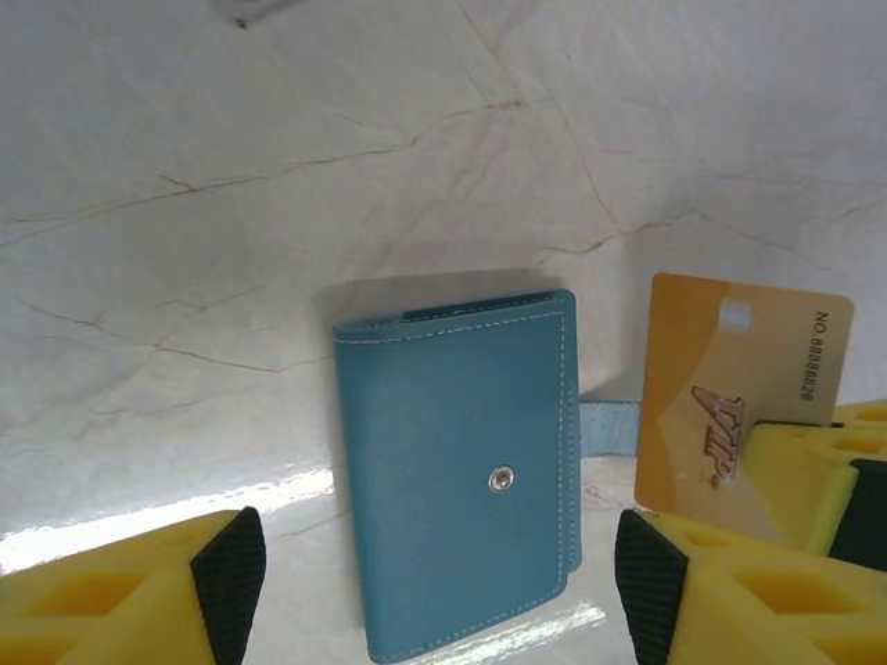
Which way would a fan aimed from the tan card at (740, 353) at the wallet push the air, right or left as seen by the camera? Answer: left
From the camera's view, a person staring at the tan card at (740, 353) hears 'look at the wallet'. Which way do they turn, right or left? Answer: left
